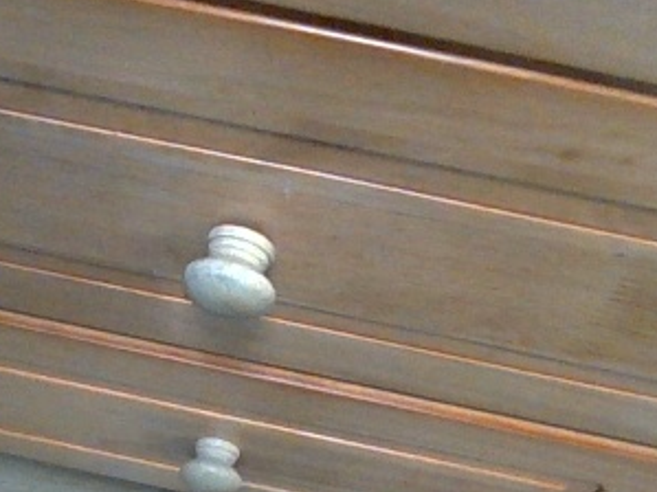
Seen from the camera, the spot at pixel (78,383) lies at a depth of 13 in.
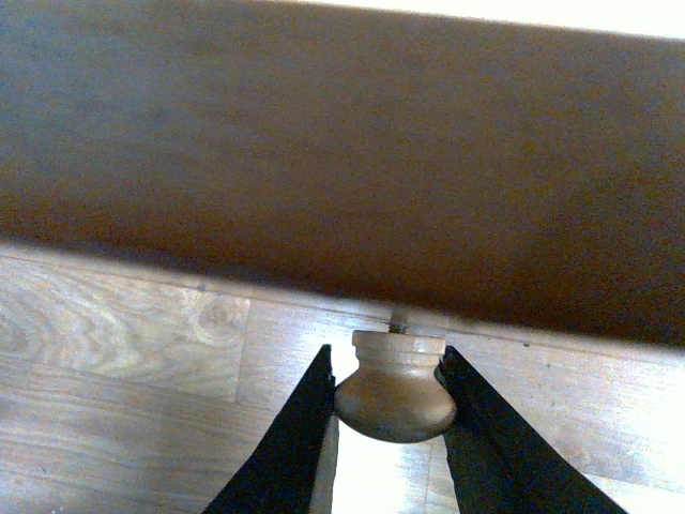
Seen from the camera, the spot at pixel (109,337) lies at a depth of 17 in.
